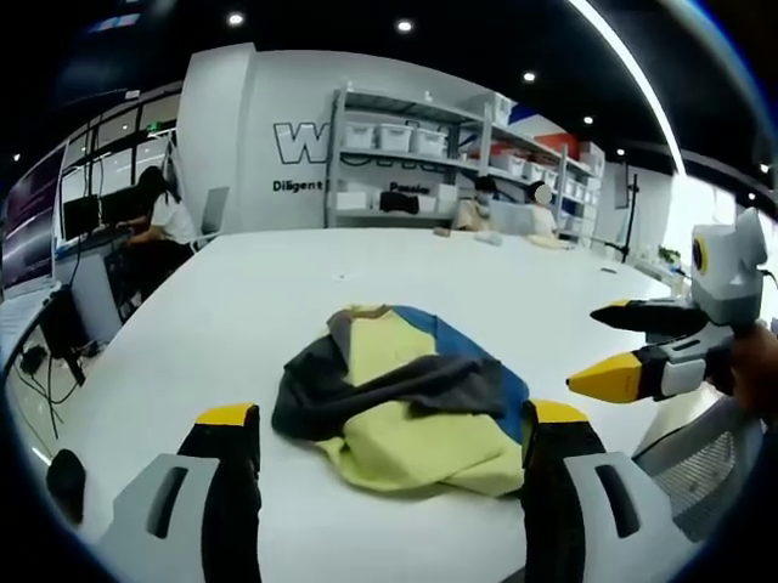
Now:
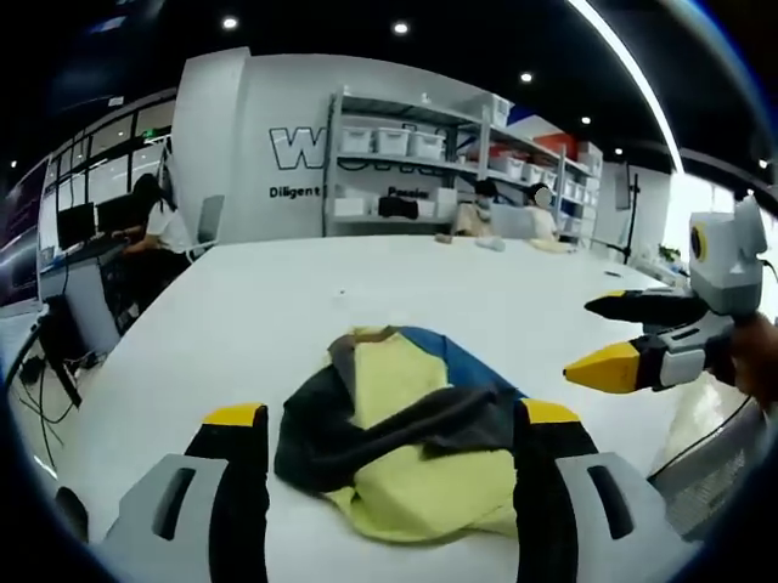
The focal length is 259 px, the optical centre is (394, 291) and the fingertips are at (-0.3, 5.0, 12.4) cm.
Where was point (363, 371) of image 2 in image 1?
[357, 340]
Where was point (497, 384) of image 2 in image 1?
[483, 358]
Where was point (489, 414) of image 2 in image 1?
[473, 382]
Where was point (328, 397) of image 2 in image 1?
[325, 361]
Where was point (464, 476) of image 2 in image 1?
[447, 434]
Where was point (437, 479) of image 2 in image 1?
[420, 435]
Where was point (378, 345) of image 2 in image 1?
[373, 320]
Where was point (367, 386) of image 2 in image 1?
[361, 352]
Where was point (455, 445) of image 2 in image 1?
[439, 406]
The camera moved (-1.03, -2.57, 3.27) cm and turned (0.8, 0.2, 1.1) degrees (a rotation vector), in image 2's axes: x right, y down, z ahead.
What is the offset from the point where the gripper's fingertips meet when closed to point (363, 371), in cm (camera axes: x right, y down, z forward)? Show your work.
Match in image 1: (357, 340)
Lens distortion: too large to triangulate
Depth ≈ 31.6 cm
Right of the camera ≈ -4.0 cm
Down from the camera ≈ 10.1 cm
From the fingertips = (right, down, depth) - fingertips = (-4.0, 10.1, 31.6) - (-0.3, 5.0, 12.4) = (-3.7, 5.1, 19.2) cm
Between the fingers? no
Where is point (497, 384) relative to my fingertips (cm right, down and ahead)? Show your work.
Match in image 1: (483, 358)
Lens distortion: too large to triangulate
Depth ≈ 29.2 cm
Right of the camera ≈ 12.9 cm
Down from the camera ≈ 11.6 cm
From the fingertips = (right, down, depth) - fingertips = (12.9, 11.6, 29.2) - (-0.3, 5.0, 12.4) = (13.2, 6.6, 16.8) cm
Between the fingers? no
